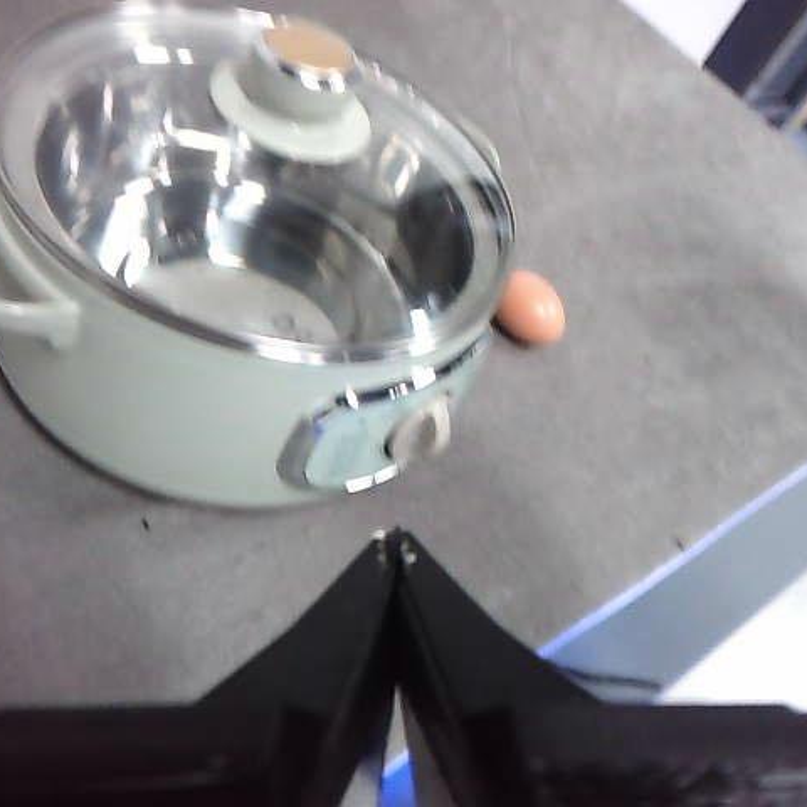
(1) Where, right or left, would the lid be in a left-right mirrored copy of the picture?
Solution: right
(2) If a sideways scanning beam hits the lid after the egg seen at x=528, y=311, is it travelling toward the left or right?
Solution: left
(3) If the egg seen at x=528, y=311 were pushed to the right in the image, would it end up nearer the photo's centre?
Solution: no
